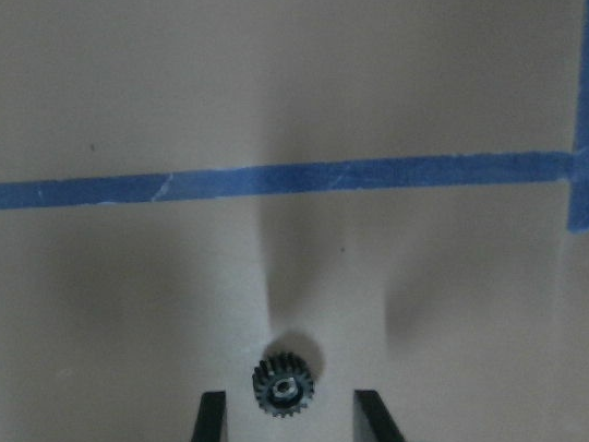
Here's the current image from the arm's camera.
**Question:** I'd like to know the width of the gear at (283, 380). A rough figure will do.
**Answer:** about 0.02 meters

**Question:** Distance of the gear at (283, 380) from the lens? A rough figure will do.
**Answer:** about 0.19 meters

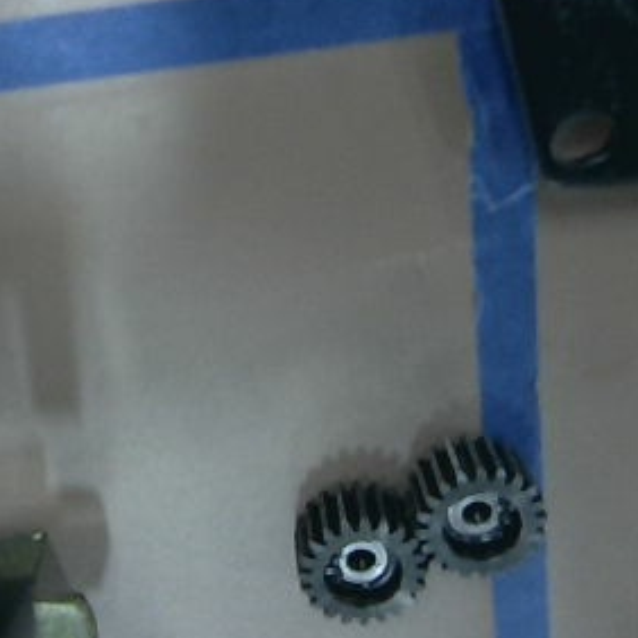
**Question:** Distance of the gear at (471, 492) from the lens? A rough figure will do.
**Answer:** about 0.17 meters

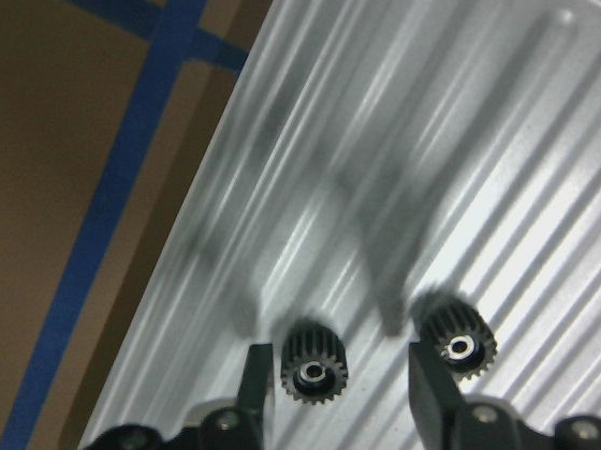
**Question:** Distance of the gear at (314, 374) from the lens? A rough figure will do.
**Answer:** about 0.16 meters

